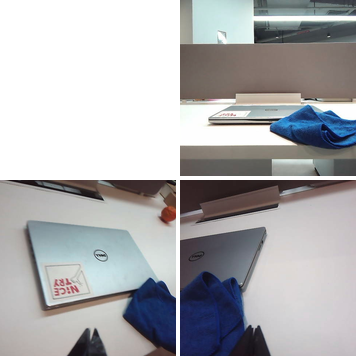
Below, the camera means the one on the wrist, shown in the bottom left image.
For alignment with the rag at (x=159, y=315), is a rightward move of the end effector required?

yes

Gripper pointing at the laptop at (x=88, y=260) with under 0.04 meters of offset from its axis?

no

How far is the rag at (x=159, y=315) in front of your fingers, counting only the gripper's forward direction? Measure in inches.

9.4 inches forward.

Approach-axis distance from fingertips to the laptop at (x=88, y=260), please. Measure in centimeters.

30.1 centimeters in the pointing direction.

